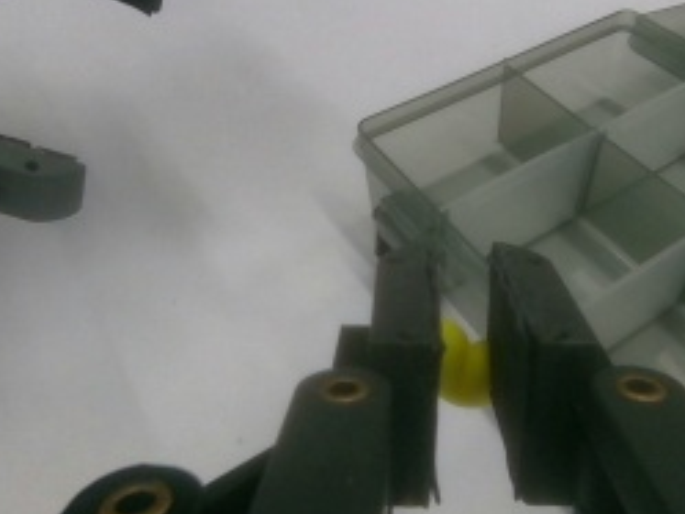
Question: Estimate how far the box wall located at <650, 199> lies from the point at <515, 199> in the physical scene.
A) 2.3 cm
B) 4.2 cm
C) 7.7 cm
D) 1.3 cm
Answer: B

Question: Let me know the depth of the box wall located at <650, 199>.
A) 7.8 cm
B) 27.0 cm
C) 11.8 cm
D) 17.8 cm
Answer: D

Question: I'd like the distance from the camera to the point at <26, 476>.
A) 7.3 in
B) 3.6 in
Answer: A

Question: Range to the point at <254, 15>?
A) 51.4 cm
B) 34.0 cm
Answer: B

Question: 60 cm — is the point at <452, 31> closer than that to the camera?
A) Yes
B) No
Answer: A

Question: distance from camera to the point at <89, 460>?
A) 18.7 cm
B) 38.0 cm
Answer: A

